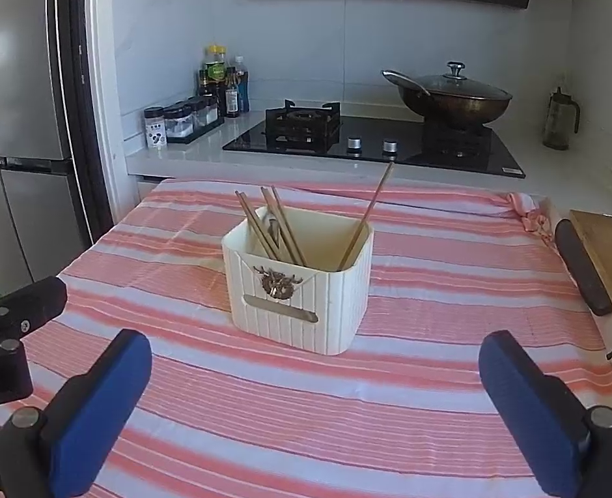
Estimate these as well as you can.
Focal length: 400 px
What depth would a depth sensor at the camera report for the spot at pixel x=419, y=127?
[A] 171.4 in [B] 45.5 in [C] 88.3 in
[B] 45.5 in
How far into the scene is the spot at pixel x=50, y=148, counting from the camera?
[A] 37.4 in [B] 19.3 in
[A] 37.4 in
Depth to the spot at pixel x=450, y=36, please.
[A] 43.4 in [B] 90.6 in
[A] 43.4 in
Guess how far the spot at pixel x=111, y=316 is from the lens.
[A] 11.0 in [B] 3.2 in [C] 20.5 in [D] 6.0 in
[C] 20.5 in
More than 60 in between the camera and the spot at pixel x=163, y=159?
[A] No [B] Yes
[A] No
